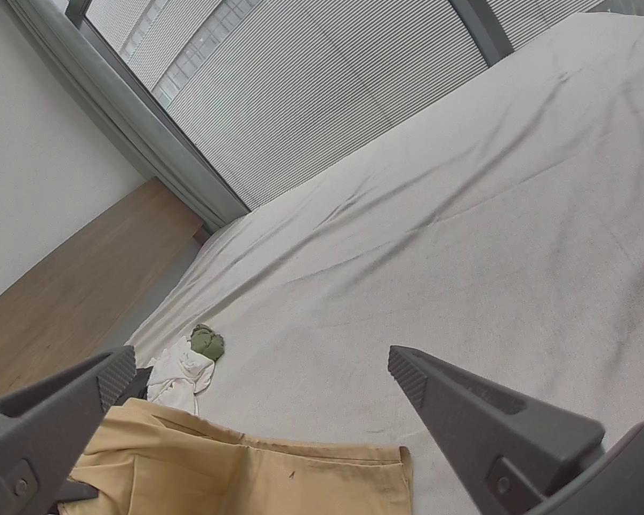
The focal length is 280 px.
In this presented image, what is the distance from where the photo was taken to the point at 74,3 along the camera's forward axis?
0.698m

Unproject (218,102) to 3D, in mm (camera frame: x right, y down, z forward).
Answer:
(-472, -737, 1114)

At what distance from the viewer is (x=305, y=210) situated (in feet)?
2.848

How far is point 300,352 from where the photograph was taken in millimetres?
425

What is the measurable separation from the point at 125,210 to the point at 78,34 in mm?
1006

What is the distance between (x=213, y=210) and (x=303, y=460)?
1.305m

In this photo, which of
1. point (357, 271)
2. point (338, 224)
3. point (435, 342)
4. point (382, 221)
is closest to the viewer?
point (435, 342)

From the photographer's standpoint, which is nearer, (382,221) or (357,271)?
(357,271)

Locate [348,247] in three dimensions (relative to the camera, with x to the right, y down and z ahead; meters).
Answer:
(0.054, -0.020, 0.558)

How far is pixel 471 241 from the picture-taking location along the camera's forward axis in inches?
14.82

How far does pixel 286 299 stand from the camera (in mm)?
559

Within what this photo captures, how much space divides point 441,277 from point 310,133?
1.000 meters

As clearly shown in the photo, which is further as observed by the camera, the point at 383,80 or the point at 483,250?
the point at 383,80

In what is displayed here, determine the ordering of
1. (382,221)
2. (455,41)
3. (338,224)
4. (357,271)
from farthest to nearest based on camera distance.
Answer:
1. (455,41)
2. (338,224)
3. (382,221)
4. (357,271)

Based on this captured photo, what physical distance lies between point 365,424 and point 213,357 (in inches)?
14.46

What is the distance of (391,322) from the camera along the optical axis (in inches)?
14.57

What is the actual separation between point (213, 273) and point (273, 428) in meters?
0.697

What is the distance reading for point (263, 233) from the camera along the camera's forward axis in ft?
3.122

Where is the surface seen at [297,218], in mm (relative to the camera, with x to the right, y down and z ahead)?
(-77, -121, 864)

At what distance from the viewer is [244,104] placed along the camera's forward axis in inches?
43.75

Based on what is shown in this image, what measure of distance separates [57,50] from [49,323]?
139.3 centimetres

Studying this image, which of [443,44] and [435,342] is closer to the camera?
[435,342]

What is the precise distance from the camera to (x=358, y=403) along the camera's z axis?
31.0 centimetres
